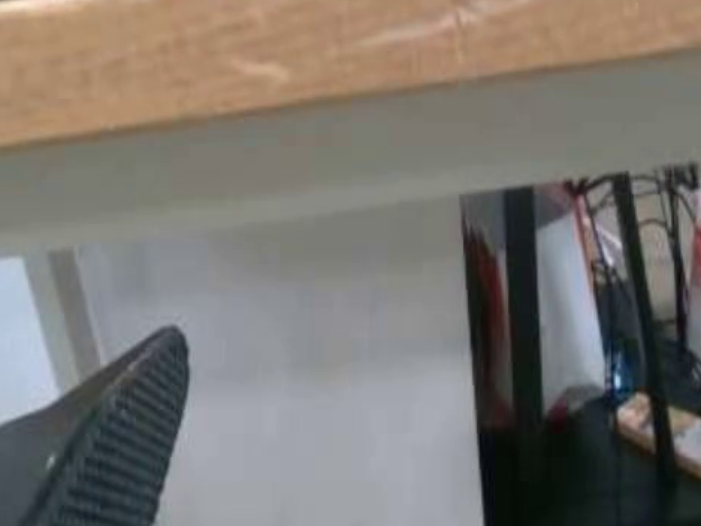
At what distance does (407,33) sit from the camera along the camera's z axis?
0.148m

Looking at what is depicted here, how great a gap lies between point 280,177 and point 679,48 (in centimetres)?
9.0

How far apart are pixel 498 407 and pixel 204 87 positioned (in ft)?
3.656

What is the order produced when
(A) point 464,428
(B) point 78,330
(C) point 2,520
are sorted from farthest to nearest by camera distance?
(A) point 464,428
(B) point 78,330
(C) point 2,520

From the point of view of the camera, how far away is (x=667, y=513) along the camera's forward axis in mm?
1023

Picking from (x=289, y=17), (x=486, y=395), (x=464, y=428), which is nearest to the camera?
(x=289, y=17)

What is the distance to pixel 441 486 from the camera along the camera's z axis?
94.8cm

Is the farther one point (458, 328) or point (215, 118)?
point (458, 328)

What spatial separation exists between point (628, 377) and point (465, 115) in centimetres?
125.0

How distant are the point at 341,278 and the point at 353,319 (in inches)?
1.63

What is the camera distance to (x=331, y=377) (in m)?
0.908

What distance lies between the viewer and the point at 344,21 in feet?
0.489

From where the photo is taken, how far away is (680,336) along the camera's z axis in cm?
141.3

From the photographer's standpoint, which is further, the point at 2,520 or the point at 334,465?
the point at 334,465

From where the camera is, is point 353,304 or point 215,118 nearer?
point 215,118

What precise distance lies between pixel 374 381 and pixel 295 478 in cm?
14.7

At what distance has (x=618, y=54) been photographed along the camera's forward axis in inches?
5.71

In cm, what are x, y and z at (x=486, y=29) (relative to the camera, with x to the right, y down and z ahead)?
(2.8, -3.5, 14.7)

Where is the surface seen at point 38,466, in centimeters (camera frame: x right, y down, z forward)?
(-3.5, 1.8, 8.7)

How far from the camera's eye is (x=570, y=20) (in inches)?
5.69

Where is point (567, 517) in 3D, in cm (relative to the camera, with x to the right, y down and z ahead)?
(32.2, 28.4, 104.9)

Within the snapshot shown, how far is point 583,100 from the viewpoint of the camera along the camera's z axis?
0.158 m

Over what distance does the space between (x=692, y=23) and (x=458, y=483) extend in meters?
0.846
